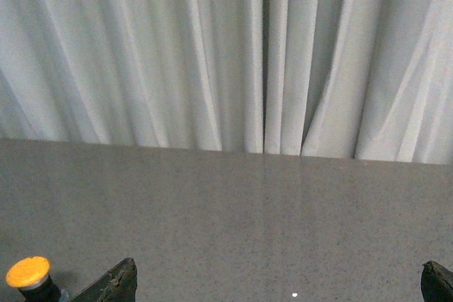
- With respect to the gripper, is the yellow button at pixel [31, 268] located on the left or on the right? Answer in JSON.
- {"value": "left"}
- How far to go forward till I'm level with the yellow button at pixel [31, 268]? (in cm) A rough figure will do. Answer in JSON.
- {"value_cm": 18}
